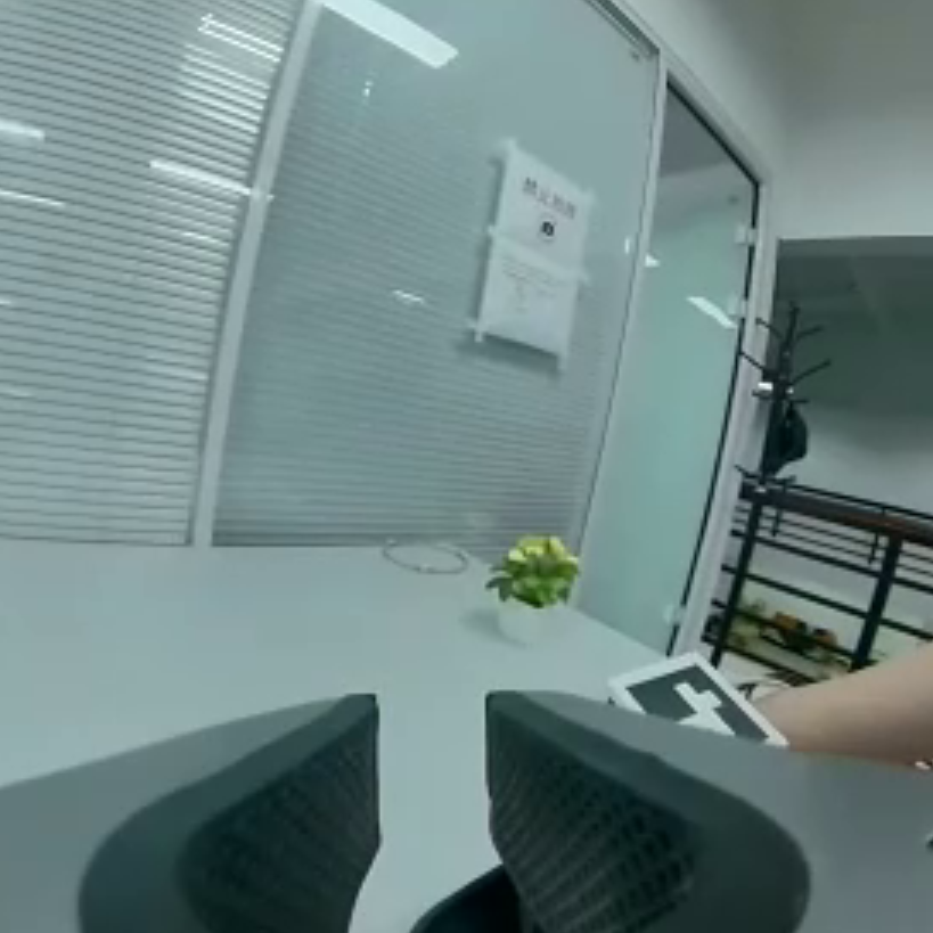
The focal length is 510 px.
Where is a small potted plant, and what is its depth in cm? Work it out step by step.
Position in the image: (538, 575)
Edge pixels: (500, 623), (562, 545)
Apparent size = √((562 - 500)² + (623 - 545)²) = 100 px
Real size ≈ 13.8 cm
Distance = focal length · real size / apparent size = 510 · 13.8 / 100 = 70.4 cm
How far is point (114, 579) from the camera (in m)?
0.64
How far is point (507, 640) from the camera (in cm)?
70.2
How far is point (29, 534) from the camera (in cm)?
69.5
